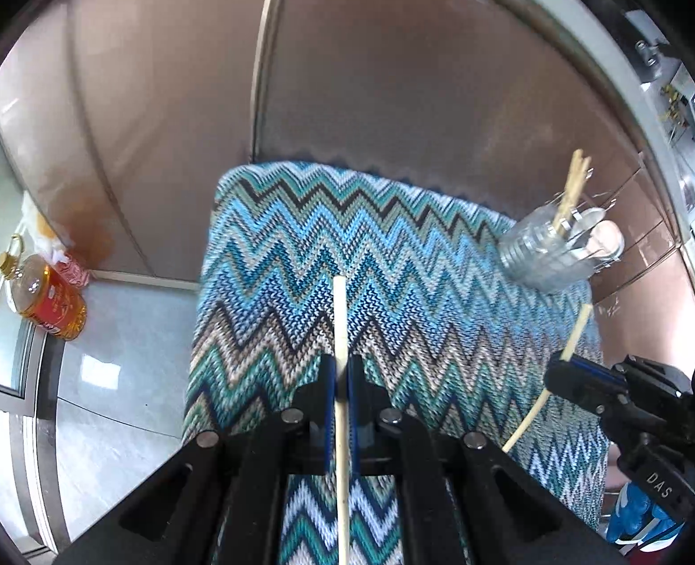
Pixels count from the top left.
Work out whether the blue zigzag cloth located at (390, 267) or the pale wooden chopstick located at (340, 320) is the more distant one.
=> Comparing the pale wooden chopstick located at (340, 320) and the blue zigzag cloth located at (390, 267), the more distant object is the blue zigzag cloth.
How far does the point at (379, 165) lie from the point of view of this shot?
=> The point at (379, 165) appears at a camera distance of 32.1 cm.
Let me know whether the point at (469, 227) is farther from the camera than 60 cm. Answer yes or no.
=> No.
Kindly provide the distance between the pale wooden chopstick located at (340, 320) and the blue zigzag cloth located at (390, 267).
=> A string stretched from the pale wooden chopstick located at (340, 320) to the blue zigzag cloth located at (390, 267) would measure 14.6 cm.
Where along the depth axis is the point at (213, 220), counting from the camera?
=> The point at (213, 220) lies at roughly 23.8 cm from the camera.
